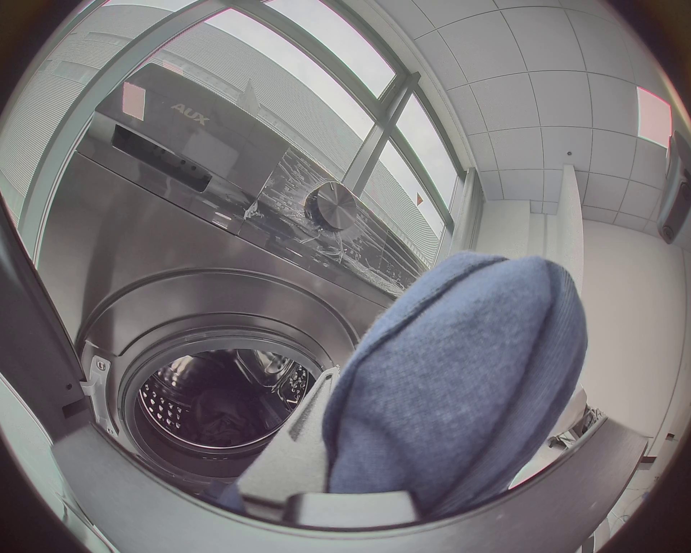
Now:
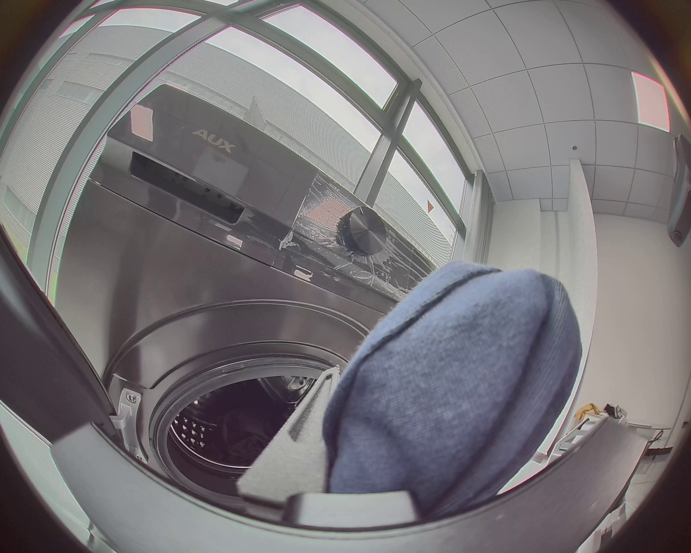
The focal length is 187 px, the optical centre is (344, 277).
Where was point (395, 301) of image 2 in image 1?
[367, 283]
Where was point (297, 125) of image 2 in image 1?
[289, 109]
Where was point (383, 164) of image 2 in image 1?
[373, 153]
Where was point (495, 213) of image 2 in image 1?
[485, 211]
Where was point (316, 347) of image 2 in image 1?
[282, 322]
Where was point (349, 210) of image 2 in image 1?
[319, 185]
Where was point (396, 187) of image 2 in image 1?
[387, 178]
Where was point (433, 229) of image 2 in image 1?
[422, 222]
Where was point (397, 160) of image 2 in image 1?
[389, 150]
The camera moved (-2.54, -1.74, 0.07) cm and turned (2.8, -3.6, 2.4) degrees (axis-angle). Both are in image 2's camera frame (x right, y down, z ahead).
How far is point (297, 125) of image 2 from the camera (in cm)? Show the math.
Same point in image 1: (289, 109)
Lens distortion: too large to triangulate
Depth ~ 89.4 cm
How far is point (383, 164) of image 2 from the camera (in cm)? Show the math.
Same point in image 1: (373, 153)
Lens distortion: too large to triangulate
Depth ~ 107.7 cm
